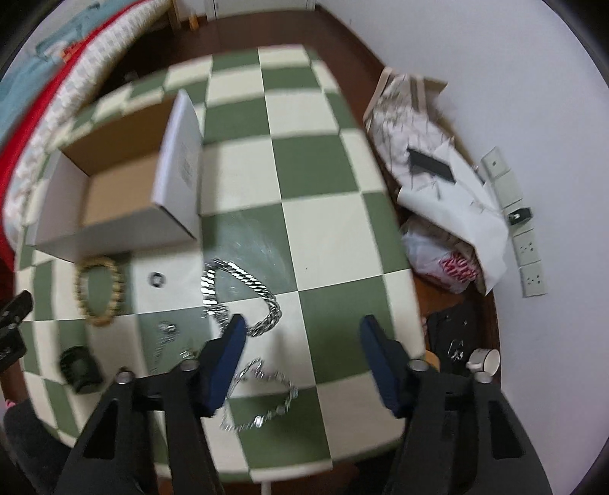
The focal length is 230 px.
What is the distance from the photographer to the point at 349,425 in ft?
0.537

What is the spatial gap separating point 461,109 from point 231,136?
770 mm

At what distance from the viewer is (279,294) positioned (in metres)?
0.186

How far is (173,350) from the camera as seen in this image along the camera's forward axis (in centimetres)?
16.7

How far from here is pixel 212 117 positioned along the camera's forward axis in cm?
22.4

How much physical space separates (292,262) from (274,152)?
114 millimetres

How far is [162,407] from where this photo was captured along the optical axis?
61 mm

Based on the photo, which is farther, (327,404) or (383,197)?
(383,197)

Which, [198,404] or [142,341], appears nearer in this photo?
[198,404]

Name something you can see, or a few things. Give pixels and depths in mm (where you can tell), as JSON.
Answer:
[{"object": "plain white wall", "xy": [513, 76]}, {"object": "table", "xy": [327, 228], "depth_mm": 202}, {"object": "dark brown wood floor", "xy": [317, 33]}]

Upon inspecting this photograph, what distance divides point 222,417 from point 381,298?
0.173 metres

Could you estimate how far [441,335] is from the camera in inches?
23.77

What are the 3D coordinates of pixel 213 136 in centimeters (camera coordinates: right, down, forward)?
(-9.8, -13.2, 21.7)

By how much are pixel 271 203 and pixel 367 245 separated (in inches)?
3.65

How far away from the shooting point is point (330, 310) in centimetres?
18.6

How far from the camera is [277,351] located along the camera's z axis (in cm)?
17.6

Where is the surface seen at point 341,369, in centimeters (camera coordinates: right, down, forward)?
(3.1, 9.0, 17.6)
